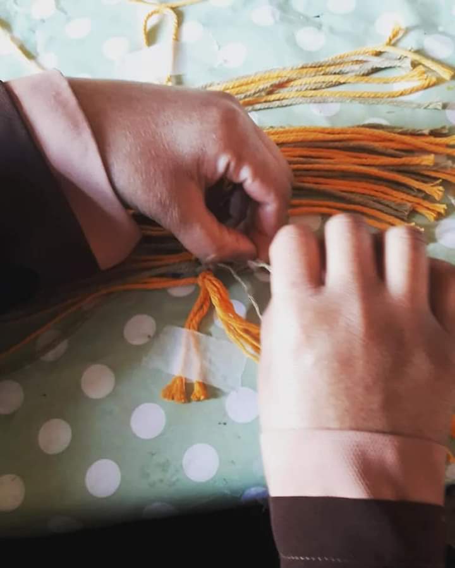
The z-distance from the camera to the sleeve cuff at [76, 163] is 48 cm.
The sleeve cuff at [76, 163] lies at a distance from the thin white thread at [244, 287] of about 10 cm.
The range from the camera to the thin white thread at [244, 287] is 51 cm.
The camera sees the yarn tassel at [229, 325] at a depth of 50 cm.
